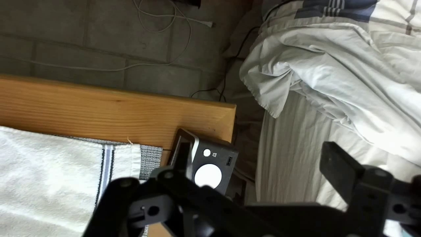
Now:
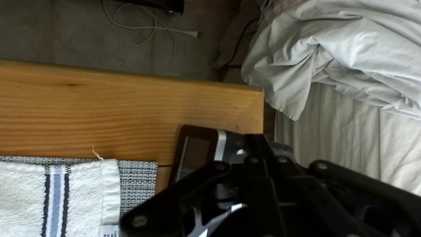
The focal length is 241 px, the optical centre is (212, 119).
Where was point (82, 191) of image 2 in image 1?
[120, 159]
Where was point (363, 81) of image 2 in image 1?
[323, 98]
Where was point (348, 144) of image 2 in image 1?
[308, 142]
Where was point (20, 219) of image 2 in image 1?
[90, 171]
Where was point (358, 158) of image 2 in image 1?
[312, 154]
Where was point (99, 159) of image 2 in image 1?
[130, 143]
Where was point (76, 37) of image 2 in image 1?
[108, 22]
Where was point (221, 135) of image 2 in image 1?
[196, 139]
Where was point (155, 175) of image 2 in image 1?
[160, 155]
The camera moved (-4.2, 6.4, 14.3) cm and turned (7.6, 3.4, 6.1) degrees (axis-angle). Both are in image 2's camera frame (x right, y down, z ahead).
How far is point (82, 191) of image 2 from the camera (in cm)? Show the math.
Same point in image 1: (120, 159)
Lens distortion: small
With the camera's turn undone = (120, 159) rotated by (-7.6, -3.4, -6.1) degrees = (107, 205)
Disparity in x = 107 - 82 = 25 px
Pixels from centre = 107 - 212 = -105 px
Depth = (focal length * move right - pixels from centre * move ahead) / disparity = (241 * (-4.2) - (-105) * 14.3) / 25 = (-1012.2 - (-1501.5)) / 25 = 489.3 / 25 = 19.6 cm
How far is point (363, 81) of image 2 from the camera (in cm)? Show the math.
Same point in image 1: (323, 98)
Lens distortion: small
With the camera's turn undone = (323, 98) rotated by (-7.6, -3.4, -6.1) degrees = (304, 120)
Disparity in x = 304 - 363 = -59 px
Pixels from centre = 304 - 212 = 92 px
Depth = (focal length * move right - pixels from centre * move ahead) / disparity = (241 * (-4.2) - 92 * 14.3) / (-59) = (-1012.2 - 1315.6) / (-59) = -2327.8 / (-59) = 39.5 cm
